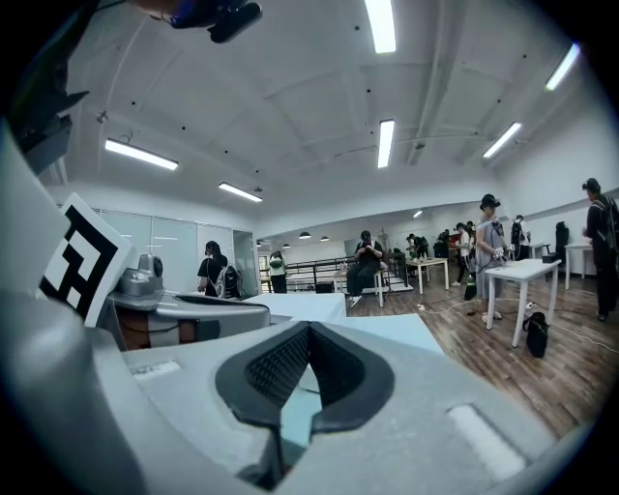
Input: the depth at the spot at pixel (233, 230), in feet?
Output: 13.1 feet
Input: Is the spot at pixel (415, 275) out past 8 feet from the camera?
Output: yes
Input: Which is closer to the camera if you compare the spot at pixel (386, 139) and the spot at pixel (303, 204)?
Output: the spot at pixel (386, 139)
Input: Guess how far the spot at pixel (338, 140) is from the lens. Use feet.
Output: 8.7 feet
